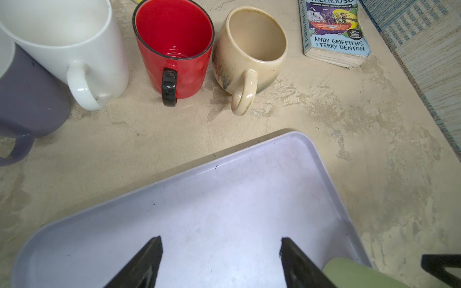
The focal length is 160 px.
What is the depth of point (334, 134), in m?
0.300
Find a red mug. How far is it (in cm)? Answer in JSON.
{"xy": [173, 28], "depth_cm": 22.1}
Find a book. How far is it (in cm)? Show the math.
Location: (335, 43)
Edges: (302, 35), (362, 31)
Span in the image = √((362 - 302)² + (35 - 31)²) = 60 px
Physical span ≈ 13.7 cm
Distance from the camera = focal length · physical span / span in the image = 160 · 13.7 / 60 = 36.5 cm
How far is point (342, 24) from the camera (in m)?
0.362
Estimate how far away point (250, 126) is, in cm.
26.4
